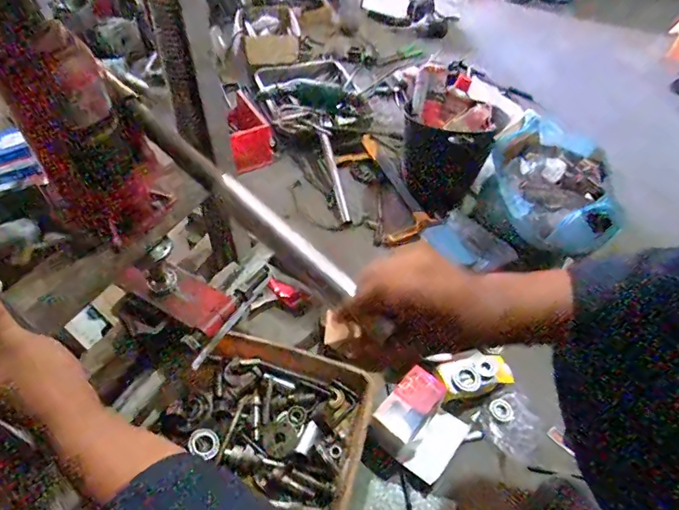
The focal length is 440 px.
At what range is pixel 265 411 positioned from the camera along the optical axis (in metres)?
0.725

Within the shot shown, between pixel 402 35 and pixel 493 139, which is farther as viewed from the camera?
pixel 402 35

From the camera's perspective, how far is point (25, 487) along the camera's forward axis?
0.546 m

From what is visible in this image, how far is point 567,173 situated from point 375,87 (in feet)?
2.720

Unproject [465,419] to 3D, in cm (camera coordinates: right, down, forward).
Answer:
(21.6, 28.1, 74.7)

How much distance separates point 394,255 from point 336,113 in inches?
20.55

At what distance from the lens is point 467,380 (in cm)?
74.1

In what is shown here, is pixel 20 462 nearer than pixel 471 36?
Yes

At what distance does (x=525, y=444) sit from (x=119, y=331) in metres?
0.696

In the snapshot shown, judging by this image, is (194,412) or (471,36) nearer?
(194,412)

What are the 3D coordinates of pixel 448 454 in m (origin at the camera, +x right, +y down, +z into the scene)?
(0.180, 0.328, 0.719)

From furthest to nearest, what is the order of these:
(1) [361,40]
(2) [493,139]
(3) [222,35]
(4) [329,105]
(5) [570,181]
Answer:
(1) [361,40]
(3) [222,35]
(4) [329,105]
(2) [493,139]
(5) [570,181]

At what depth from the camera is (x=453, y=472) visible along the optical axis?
27.66 inches

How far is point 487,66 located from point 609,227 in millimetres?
2011

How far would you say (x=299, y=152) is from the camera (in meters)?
1.239

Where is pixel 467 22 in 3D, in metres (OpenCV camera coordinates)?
(0.697, -1.266, 2.384)

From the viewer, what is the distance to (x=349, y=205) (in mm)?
1084

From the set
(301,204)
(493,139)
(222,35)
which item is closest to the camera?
(493,139)

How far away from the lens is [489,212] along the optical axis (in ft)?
3.224

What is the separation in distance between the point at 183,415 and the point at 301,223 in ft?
1.745

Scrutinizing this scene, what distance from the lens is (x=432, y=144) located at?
978mm

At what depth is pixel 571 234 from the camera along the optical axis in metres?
0.810

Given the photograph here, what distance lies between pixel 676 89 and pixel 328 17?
4.398 feet
